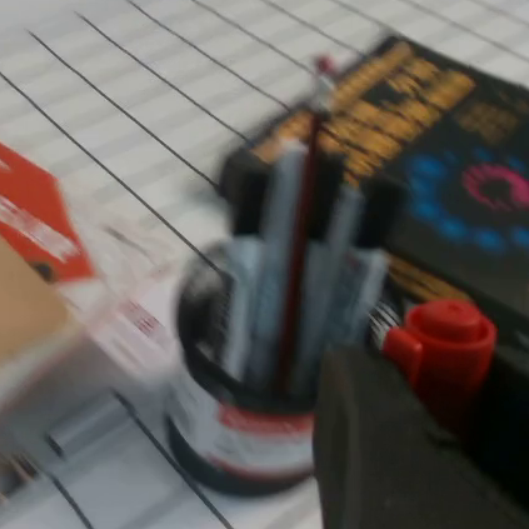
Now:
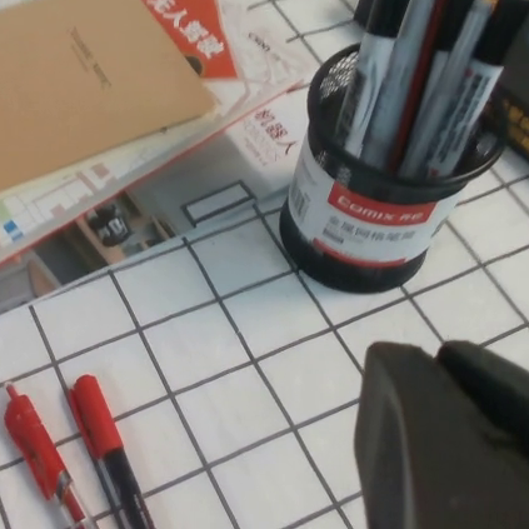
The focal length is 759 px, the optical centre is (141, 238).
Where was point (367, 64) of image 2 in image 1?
[235, 267]
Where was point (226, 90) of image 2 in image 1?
[83, 292]
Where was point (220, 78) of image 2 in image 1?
[74, 279]
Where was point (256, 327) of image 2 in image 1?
out of view
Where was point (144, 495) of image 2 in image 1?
out of view
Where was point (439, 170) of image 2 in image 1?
hidden
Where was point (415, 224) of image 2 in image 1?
hidden
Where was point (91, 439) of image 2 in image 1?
out of view
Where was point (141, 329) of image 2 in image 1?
out of view
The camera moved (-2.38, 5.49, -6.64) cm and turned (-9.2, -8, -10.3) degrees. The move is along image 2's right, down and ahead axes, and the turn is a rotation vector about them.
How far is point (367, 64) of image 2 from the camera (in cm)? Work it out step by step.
Same point in image 1: (235, 267)
Lens distortion: small
With the camera's turn undone = (235, 267) rotated by (9.2, 8, 10.3) degrees = (350, 171)
Parallax in y = 171 − 64 = 107 px
Pixels from centre = 171 − 238 = -67 px
Depth = (focal length × move down − pixels from centre × move ahead) ÷ parallax = (759 × 5.49 − (-67) × (-6.64)) ÷ 107 = (4166.91 − 444.88) ÷ 107 = 3722.03 ÷ 107 = 34.8 cm
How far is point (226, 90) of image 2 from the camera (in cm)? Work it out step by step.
Same point in image 1: (83, 292)
Lens distortion: small
With the camera's turn undone = (83, 292) rotated by (9.2, 8, 10.3) degrees = (191, 169)
Parallax in y = 169 − 90 = 79 px
Pixels from centre = 169 − 238 = -69 px
Depth = (focal length × move down − pixels from centre × move ahead) ÷ parallax = (759 × 5.49 − (-69) × (-6.64)) ÷ 79 = (4166.91 − 458.16) ÷ 79 = 3708.75 ÷ 79 = 46.9 cm
